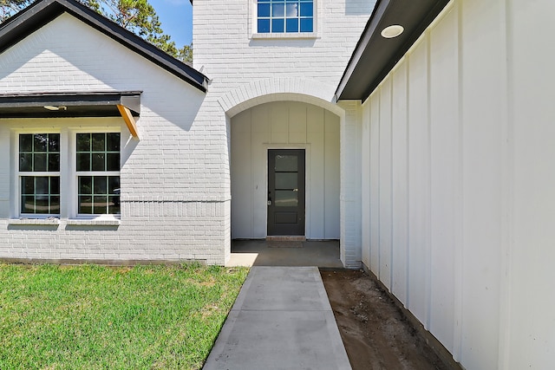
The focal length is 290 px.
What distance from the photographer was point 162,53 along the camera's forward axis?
529 centimetres

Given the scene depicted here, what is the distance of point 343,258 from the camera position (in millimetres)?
5660

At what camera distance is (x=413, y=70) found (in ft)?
11.0

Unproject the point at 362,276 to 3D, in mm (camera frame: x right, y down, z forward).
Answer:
(1481, 1610, 5129)

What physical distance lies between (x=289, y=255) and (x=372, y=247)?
1917 millimetres

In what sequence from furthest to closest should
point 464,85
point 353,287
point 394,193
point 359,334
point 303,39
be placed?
1. point 303,39
2. point 353,287
3. point 394,193
4. point 359,334
5. point 464,85

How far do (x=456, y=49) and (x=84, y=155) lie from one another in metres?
6.43

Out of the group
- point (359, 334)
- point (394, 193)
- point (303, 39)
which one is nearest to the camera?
point (359, 334)

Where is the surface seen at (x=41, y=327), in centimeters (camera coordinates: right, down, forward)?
(-264, 160, 327)

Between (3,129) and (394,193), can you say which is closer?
(394,193)

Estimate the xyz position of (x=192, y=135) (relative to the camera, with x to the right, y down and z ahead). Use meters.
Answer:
(-1.59, -0.93, 5.50)

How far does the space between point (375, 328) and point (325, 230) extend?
163 inches

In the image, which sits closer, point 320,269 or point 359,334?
point 359,334

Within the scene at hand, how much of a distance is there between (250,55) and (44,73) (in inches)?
154

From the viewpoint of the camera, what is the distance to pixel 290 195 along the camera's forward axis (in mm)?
7672

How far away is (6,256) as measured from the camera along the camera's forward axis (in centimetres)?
580

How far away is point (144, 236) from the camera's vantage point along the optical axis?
5.56 metres

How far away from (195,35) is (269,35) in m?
1.40

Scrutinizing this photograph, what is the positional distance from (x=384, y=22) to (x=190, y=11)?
4.82 m

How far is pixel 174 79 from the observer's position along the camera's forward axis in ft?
17.8

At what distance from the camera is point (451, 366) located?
8.43ft

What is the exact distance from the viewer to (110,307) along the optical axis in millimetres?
3746

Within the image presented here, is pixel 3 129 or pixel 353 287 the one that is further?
pixel 3 129
